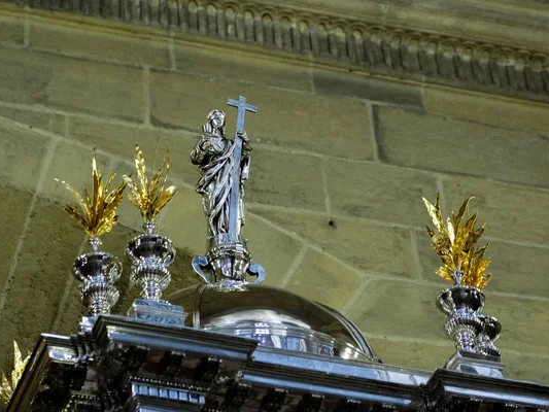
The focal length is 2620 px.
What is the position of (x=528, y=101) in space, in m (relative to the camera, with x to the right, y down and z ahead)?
(1.08, -0.44, 11.13)

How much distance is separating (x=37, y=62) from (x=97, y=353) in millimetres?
3946

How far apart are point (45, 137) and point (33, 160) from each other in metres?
0.15

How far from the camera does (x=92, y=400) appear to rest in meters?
5.90

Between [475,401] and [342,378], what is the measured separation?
0.34 m

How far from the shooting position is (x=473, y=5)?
1127cm

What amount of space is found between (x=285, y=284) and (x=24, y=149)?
104 centimetres

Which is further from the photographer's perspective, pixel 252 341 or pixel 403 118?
pixel 403 118

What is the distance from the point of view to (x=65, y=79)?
9.62 metres

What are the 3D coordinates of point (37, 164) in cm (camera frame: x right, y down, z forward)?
(-82, -14, 904)

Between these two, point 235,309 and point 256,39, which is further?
point 256,39

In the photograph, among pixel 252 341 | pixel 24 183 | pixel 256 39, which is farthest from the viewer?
pixel 256 39

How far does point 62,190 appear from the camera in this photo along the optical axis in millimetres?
8982

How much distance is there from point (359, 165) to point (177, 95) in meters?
0.77

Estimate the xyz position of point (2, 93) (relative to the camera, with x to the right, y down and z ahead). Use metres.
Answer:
(-0.97, -0.40, 9.34)

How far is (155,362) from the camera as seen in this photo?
5827mm

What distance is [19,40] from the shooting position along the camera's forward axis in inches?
382

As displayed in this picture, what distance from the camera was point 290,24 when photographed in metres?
10.8

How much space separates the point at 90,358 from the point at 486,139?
16.9ft

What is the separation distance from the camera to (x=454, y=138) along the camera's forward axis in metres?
10.6

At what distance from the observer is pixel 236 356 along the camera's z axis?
5.87 metres

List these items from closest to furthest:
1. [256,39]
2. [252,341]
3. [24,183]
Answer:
[252,341] → [24,183] → [256,39]
